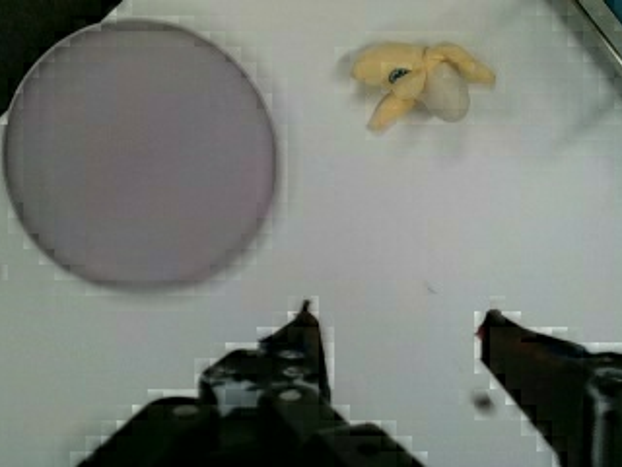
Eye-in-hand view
<question>i need the depth for the spot at [133, 296]
Round it. Reply in plain English.</question>
<answer>The depth of the spot at [133, 296] is 55 cm.</answer>
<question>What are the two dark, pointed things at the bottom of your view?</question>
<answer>They are the fingers of your gripper.</answer>
<question>How far is the spot at [420, 80] from the spot at [393, 71]? Round it. Reply in plain English.</question>
<answer>Between the spot at [420, 80] and the spot at [393, 71], the distance is 3 cm.</answer>
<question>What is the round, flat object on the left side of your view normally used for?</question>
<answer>It looks like a plate, which is normally used for holding or serving food.</answer>
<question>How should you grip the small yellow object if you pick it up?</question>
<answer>Gently, around its middle, without squeezing hard.</answer>
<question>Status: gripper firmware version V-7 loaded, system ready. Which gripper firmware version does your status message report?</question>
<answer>The status message reports gripper firmware version V-7.</answer>
